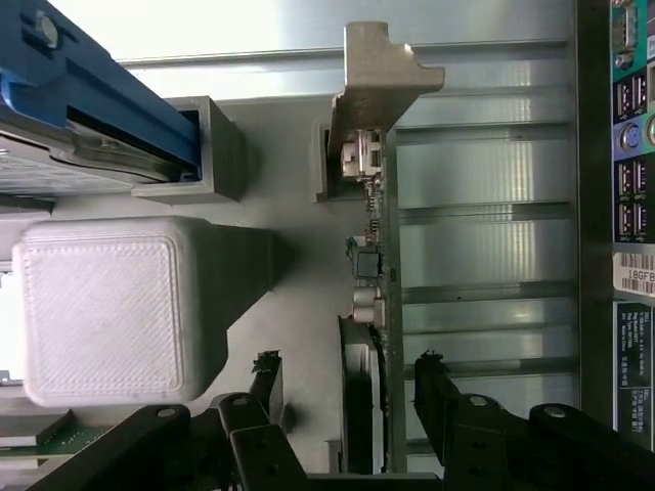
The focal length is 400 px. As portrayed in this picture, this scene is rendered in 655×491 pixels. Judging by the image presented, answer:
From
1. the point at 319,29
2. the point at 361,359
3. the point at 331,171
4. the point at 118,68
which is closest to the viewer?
the point at 118,68

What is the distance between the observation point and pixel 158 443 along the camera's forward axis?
92 millimetres

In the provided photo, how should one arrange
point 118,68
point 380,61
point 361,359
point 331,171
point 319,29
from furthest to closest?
point 319,29 > point 331,171 > point 361,359 > point 118,68 > point 380,61

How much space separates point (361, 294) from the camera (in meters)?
0.129

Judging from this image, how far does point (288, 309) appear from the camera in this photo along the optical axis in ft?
0.657

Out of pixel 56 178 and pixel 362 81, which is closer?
pixel 362 81

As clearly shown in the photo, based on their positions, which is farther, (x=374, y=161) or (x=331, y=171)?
(x=331, y=171)

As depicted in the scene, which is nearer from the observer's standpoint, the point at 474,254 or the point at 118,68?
the point at 118,68

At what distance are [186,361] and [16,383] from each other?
18.6 centimetres

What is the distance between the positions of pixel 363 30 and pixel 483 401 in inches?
3.75

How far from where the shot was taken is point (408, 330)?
0.204 meters

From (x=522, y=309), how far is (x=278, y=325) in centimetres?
12.2

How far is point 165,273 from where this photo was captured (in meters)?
0.058

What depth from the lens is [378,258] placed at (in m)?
0.125

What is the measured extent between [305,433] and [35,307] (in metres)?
0.170

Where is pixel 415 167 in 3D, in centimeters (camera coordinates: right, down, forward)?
(4.4, -4.1, 20.0)

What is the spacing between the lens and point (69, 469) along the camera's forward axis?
0.252ft

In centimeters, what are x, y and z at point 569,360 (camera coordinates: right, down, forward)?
(12.3, 5.5, 20.1)

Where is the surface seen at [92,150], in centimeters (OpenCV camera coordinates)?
(-6.1, -2.6, 10.4)

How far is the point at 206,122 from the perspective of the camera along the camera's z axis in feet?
0.513

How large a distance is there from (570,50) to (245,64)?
0.155 metres

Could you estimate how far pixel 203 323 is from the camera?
62 mm

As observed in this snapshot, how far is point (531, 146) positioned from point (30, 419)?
277 millimetres
